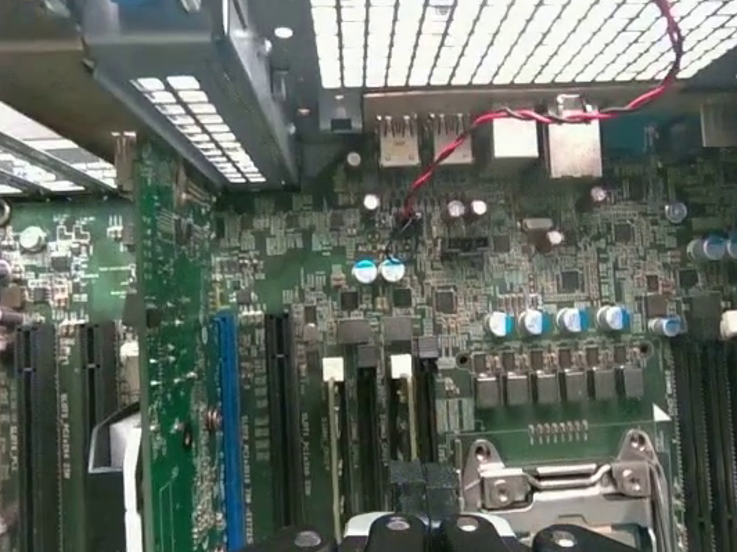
- Looking at this photo, what's the depth of the motherboard at [571, 282] in cm?
- 19.5 cm
- Does pixel [342, 495] sit beyond the 40 cm mark from the camera?
- No
- So how far away from us is pixel [449, 393] in this picture in cm?
- 19.2 cm
- Report the depth value at pixel [678, 328]. (in cm)
- 18.7 cm
- Depth comparison between pixel [419, 75] and pixel [471, 469]: which is farther?
- Pixel [471, 469]
- depth from camera for pixel [168, 281]
(in cm)
- 13.6 cm
- From the camera, how far is pixel [10, 392] in cm?
- 18.8 cm
